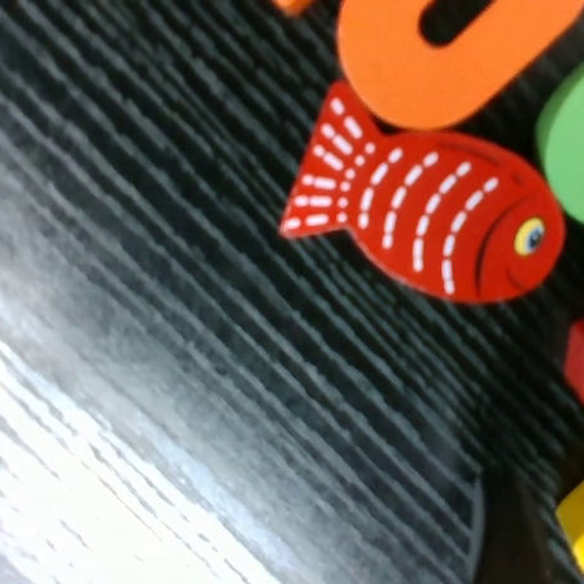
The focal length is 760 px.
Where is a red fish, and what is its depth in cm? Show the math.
Location: (438, 209)
Edge pixels: (304, 154), (557, 257)
Size in pixels = √((557 - 304)² + (257 - 154)²) = 273 px
Real size ≈ 3.8 cm
Distance from the camera = focal length · real size / size in pixels = 760 · 3.8 / 273 = 10.6 cm
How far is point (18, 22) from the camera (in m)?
0.11
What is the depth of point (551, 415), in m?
0.13
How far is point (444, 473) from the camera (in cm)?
13.0
